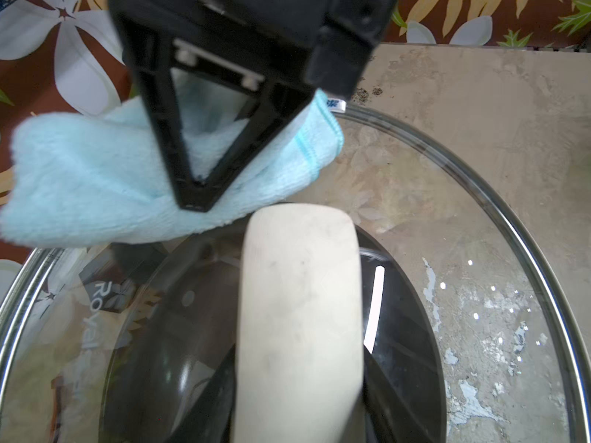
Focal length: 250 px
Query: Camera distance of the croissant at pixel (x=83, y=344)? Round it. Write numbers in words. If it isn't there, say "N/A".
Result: N/A
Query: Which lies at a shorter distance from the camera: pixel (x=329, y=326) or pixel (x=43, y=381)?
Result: pixel (x=329, y=326)
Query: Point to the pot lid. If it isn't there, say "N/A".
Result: (x=467, y=230)
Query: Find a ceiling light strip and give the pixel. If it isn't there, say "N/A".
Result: N/A
